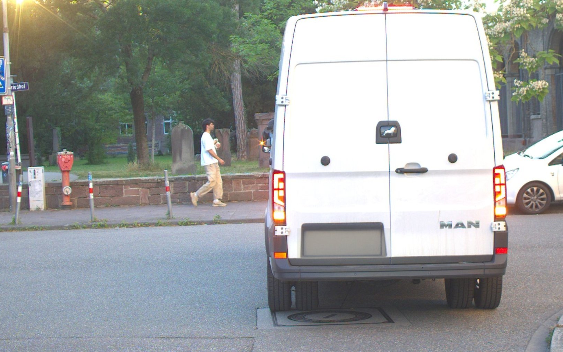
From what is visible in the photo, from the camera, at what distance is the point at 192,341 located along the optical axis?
9276 mm

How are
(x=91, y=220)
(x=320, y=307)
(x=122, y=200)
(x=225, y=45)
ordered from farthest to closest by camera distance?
(x=225, y=45) > (x=122, y=200) > (x=91, y=220) > (x=320, y=307)

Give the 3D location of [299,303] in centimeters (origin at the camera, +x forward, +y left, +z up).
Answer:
(1043, -16, -112)

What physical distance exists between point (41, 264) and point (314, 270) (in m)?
6.89

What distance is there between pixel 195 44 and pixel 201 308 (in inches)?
1205

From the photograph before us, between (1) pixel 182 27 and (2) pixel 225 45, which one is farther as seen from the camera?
(2) pixel 225 45

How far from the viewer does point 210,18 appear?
40.7m

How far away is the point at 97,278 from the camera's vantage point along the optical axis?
13.6 meters

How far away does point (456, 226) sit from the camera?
9396mm

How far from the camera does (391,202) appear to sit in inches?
370

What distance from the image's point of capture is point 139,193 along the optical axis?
2598cm

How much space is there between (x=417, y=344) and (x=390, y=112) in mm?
1808

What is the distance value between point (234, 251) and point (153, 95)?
1205 inches

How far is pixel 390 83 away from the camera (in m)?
9.35

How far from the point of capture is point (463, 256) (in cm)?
938

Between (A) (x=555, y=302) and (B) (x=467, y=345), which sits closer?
(B) (x=467, y=345)

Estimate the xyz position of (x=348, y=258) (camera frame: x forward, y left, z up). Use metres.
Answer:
(9.39, -0.53, -0.65)

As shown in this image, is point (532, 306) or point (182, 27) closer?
point (532, 306)

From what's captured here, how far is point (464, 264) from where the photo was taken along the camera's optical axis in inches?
369

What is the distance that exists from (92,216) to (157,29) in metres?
17.1

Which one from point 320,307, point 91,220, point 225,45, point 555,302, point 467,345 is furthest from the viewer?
point 225,45

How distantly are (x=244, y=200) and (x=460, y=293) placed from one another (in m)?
15.6

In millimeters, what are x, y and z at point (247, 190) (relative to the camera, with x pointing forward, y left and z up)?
(25892, 746, -322)
